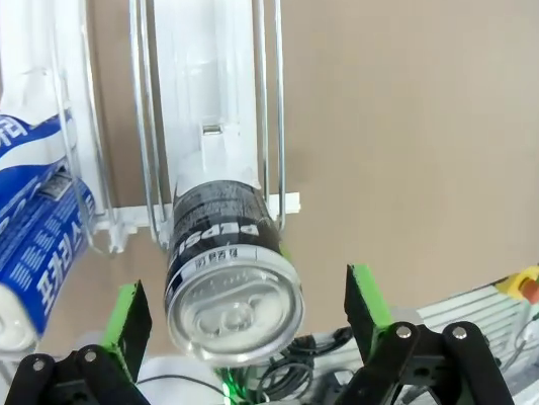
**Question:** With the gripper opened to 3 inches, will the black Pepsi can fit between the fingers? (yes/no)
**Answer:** Yes.

